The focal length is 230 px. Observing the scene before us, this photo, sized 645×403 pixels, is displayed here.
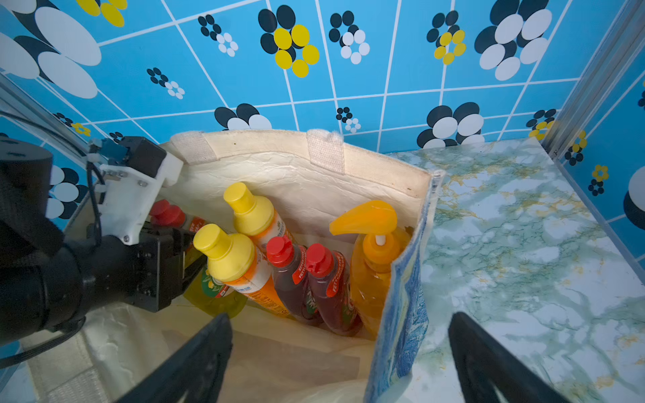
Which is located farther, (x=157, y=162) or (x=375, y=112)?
(x=375, y=112)

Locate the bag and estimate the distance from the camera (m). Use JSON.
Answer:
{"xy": [297, 167], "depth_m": 0.255}

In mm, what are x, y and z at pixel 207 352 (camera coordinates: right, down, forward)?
(-44, 50, 77)

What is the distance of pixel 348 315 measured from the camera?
12.07 inches

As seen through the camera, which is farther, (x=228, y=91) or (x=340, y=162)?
(x=228, y=91)

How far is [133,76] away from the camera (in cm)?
48.0

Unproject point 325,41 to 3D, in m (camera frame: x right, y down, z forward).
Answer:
(-0.019, -0.274, 0.425)

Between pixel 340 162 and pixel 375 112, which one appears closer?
pixel 340 162

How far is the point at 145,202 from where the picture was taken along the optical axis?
0.215m

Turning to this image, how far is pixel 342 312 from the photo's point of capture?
0.950ft

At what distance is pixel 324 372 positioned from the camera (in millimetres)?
301

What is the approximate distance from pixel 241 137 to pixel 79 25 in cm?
47.4

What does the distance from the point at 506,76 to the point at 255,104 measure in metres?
0.536

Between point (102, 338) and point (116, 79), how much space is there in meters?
0.523

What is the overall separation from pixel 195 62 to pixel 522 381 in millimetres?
599

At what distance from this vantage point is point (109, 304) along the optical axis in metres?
0.220

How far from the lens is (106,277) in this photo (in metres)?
0.192

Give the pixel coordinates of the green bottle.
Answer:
(209, 295)

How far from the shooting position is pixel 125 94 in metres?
0.509
